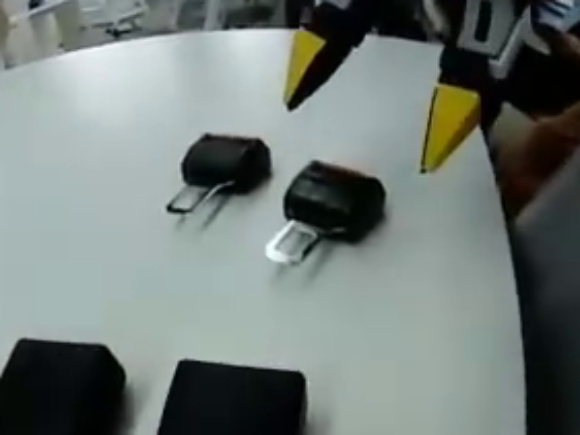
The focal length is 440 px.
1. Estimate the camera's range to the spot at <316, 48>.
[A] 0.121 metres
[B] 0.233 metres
[B]
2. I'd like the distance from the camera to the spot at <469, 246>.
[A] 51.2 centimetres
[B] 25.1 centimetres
[B]
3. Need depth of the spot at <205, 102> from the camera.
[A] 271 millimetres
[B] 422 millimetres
[B]
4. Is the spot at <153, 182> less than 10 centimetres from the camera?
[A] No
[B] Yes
[A]
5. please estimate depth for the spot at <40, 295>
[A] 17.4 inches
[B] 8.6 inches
[B]
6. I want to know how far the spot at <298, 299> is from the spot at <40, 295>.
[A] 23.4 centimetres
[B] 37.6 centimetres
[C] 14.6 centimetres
[C]
